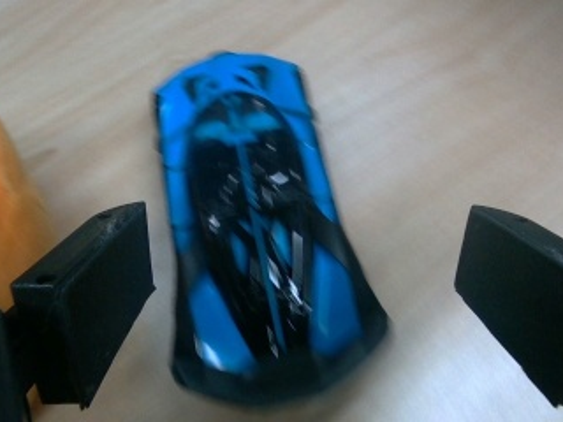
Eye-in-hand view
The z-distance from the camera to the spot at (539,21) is two hundred four millimetres.
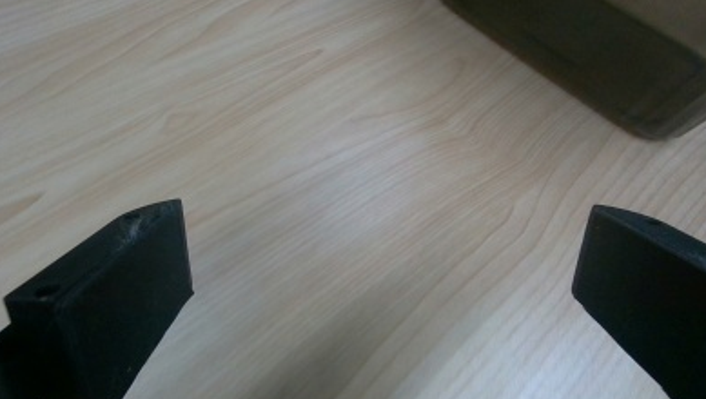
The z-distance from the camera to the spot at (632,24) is two hundred twenty-five millimetres.
